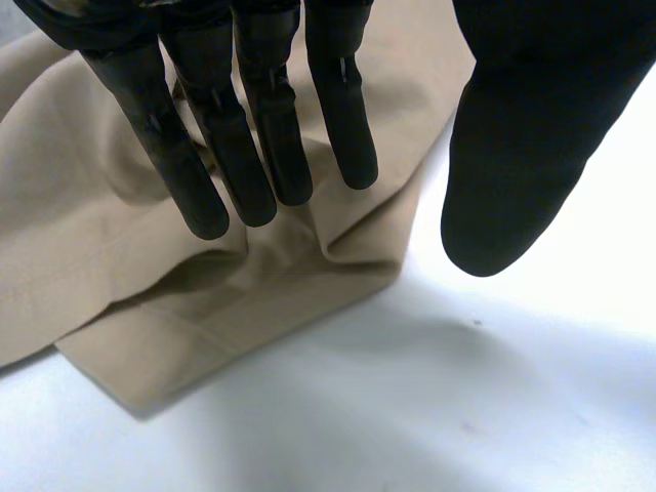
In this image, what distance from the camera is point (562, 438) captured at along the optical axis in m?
0.28

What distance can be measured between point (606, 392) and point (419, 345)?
0.439 ft

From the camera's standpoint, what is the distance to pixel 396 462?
0.29 m

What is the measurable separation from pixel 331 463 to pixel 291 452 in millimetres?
31

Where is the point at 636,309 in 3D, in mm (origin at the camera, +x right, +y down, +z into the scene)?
(233, 45, 303)

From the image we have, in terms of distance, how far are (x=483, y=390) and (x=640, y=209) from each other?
20.0cm

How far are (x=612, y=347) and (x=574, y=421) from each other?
0.205ft

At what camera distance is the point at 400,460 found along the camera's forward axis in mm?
287

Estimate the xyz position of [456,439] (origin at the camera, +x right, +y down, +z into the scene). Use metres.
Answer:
(0.092, 0.137, 0.288)

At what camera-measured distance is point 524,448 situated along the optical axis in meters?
0.28

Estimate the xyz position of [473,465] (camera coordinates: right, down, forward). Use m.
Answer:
(0.101, 0.152, 0.281)

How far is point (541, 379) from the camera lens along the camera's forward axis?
0.965ft

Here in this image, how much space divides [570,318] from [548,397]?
0.06 metres

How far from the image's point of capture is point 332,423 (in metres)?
0.30

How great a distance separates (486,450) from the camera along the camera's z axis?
0.28 meters

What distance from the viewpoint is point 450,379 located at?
30.2 cm

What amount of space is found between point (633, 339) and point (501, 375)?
0.331 feet

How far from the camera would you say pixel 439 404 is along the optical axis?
11.69 inches
